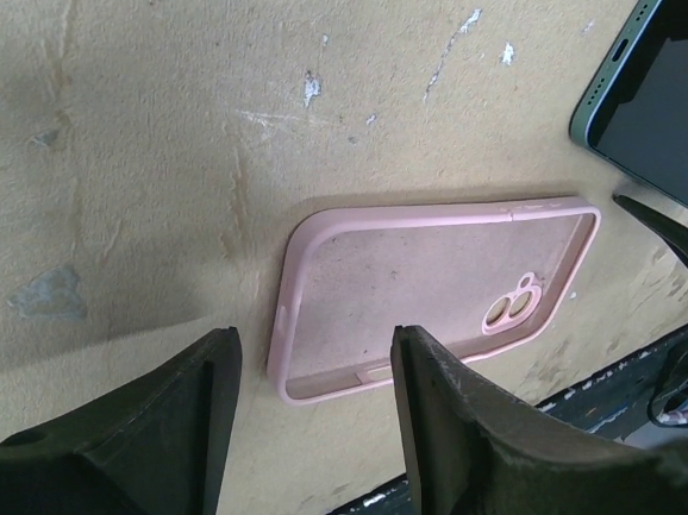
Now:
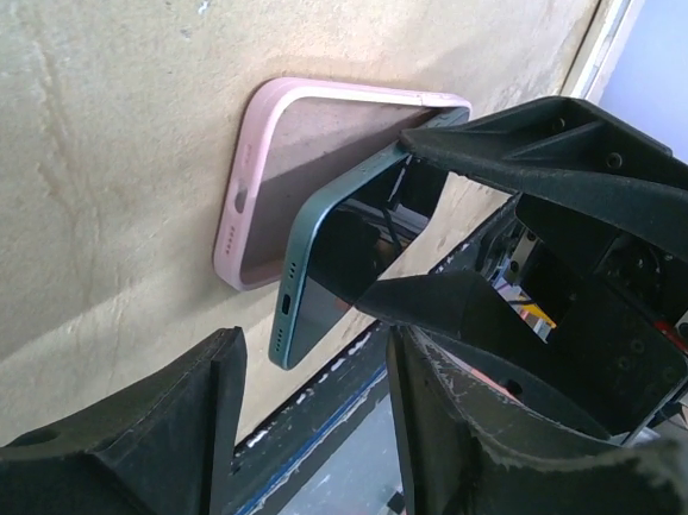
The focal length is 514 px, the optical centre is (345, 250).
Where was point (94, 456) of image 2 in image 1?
on the gripper
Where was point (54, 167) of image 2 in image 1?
[232, 236]
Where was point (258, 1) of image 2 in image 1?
[422, 114]
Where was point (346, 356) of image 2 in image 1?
hidden
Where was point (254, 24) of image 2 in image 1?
[415, 132]
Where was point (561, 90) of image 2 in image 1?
out of view
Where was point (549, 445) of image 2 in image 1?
on the gripper
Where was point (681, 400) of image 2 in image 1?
out of view
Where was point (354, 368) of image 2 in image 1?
hidden
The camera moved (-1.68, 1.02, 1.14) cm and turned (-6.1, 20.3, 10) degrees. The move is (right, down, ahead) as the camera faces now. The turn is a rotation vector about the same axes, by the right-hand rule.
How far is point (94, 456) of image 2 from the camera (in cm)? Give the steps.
Match in image 1: it moves with the camera, so can't triangulate
Estimated depth ≈ 6.0 cm
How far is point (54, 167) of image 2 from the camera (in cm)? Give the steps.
Match in image 1: (232, 236)
Lens distortion: small
With the camera's turn undone = (232, 236) rotated by (6.1, -20.3, -10) degrees = (8, 215)
Parallax in y = 215 - 167 = 48 px
Pixels from centre = 215 - 250 = -35 px
Depth = (focal length × move down - pixels from centre × move ahead) / parallax = (514 × 1.02 - (-35) × 1.14) / 48 = (524.28 - (-39.9)) / 48 = 564.18 / 48 = 11.8 cm
